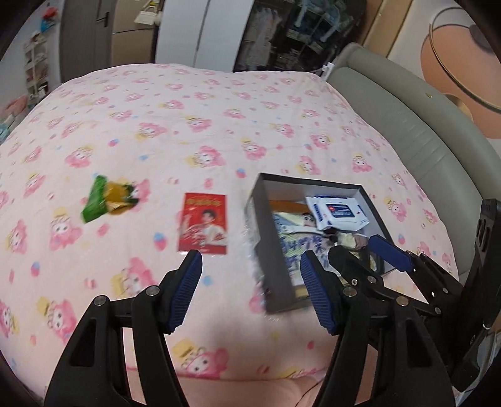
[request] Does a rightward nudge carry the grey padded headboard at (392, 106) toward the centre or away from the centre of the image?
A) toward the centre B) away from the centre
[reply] B
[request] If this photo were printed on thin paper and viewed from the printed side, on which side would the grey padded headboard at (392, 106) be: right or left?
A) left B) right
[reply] B
